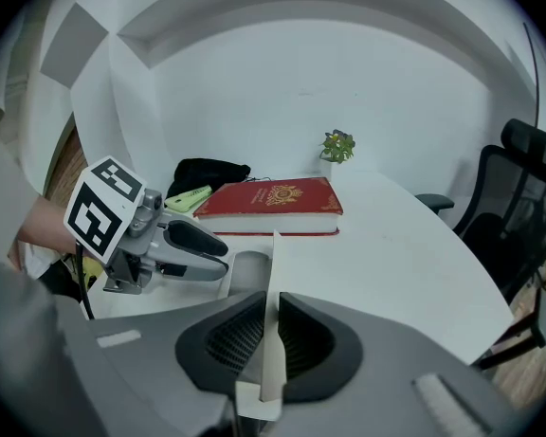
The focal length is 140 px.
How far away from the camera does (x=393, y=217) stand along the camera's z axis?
249 millimetres

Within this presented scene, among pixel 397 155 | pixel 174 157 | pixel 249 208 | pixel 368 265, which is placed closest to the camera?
pixel 368 265

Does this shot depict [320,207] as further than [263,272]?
Yes

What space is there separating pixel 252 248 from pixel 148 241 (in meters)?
0.153

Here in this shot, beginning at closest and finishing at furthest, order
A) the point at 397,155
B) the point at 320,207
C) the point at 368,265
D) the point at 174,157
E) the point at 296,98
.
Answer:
the point at 368,265 → the point at 320,207 → the point at 296,98 → the point at 397,155 → the point at 174,157

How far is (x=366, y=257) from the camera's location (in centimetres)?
18.7

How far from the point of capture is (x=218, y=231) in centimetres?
27.2

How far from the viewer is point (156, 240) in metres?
0.131

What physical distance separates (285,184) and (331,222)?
15.7 cm

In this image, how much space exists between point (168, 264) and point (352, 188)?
44.0 centimetres

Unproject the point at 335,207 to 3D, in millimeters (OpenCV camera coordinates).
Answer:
(100, -19, 219)

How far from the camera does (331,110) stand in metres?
0.391

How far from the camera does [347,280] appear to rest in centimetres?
16.4

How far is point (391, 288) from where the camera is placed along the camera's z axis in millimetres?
138

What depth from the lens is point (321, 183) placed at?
1.006ft

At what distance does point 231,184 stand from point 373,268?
0.363m

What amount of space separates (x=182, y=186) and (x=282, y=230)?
1.264ft

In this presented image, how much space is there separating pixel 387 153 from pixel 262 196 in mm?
516

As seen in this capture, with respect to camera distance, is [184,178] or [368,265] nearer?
[368,265]

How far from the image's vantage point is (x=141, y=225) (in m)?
0.119

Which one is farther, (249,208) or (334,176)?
(334,176)

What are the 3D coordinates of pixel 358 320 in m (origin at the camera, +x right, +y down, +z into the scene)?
(0.045, 0.053, 0.057)

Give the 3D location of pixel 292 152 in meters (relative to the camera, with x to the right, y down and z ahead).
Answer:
(0.069, -0.239, 0.489)
